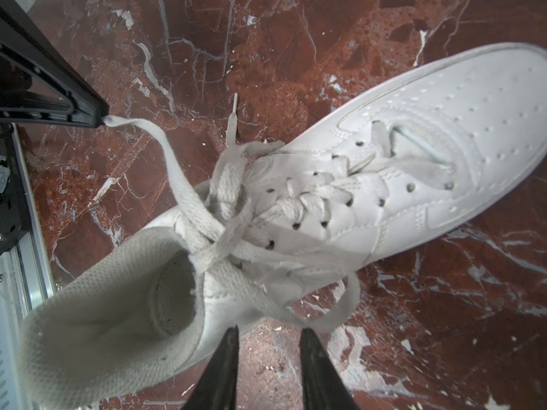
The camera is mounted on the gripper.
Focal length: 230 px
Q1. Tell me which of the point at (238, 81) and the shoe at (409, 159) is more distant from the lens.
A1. My answer is the point at (238, 81).

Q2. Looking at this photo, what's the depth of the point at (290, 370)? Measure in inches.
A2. I'd estimate 6.7 in.

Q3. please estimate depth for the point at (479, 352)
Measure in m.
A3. It's about 0.139 m away.

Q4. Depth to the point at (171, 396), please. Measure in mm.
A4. The camera is 195 mm from the point at (171, 396).

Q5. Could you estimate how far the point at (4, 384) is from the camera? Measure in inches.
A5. Estimated at 10.2 in.

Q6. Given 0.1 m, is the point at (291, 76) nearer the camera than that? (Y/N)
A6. N

